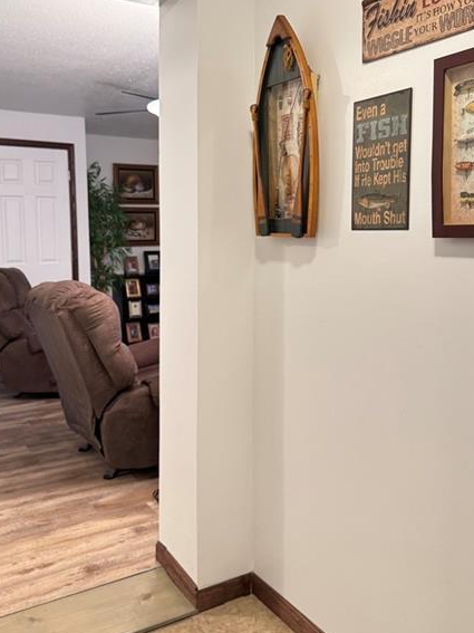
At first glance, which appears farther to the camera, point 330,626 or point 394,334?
point 330,626

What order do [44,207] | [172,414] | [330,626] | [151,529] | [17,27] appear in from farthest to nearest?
[44,207] → [17,27] → [151,529] → [172,414] → [330,626]

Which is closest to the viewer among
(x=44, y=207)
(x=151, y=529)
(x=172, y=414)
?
(x=172, y=414)

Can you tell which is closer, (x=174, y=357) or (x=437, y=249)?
(x=437, y=249)

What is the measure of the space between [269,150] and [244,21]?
18.4 inches

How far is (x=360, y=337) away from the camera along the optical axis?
70.1 inches

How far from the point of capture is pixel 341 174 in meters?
1.80

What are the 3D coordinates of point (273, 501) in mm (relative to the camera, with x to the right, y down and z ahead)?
(126, 638, 2222)

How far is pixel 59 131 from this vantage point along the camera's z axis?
5758mm

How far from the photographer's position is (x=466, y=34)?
141 centimetres

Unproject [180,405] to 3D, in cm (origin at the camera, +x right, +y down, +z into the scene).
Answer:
(-21, 32, 229)

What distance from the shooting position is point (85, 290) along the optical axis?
3266 millimetres

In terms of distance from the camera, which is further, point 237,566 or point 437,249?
point 237,566

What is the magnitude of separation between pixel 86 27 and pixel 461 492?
306 cm

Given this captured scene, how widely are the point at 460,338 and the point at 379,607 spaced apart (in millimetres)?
815

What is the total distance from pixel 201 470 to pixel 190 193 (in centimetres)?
96

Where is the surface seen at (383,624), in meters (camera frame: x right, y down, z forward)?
(0.40, 0.84, 1.78)

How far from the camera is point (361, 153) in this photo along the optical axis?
172cm

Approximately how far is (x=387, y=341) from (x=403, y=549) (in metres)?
0.55

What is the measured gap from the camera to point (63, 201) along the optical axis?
5814 mm

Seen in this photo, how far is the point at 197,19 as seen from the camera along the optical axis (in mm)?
2008

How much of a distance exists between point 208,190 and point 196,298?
367 millimetres

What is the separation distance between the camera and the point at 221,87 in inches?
81.9
